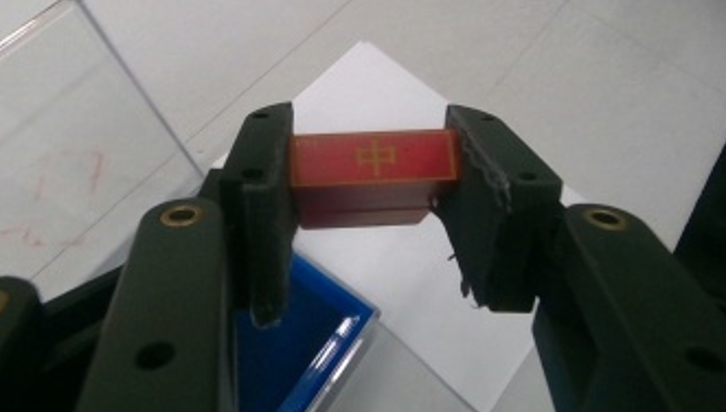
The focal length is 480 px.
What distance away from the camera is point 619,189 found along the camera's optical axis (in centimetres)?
23.0

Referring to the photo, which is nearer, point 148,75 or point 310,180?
point 310,180

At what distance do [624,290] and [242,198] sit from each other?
58mm

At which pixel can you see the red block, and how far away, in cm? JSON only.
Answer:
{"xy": [373, 176], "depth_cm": 9.9}

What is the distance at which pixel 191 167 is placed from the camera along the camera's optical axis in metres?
0.205

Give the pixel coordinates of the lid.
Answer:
(14, 156)

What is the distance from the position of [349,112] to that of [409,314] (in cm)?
9.8

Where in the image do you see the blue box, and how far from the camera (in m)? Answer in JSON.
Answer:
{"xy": [295, 347], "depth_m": 0.168}

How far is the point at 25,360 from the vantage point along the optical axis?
0.183 ft

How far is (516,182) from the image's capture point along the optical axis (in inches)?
3.17

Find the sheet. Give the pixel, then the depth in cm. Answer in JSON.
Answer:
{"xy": [420, 277], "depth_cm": 19.9}

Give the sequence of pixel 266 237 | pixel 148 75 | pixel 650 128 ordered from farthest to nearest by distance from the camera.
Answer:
pixel 650 128 → pixel 148 75 → pixel 266 237

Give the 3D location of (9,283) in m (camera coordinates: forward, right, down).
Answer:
(0.060, -0.047, 0.010)

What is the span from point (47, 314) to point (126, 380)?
27mm

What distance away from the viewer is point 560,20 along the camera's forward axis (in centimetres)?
27.2

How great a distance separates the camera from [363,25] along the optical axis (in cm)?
25.1

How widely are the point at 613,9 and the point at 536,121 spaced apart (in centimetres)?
10.3

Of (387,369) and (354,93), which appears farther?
(354,93)

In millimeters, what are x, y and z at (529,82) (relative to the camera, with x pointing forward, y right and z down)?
(250, 86, -65)

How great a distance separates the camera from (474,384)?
0.185 m

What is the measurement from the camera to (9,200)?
18.9 centimetres
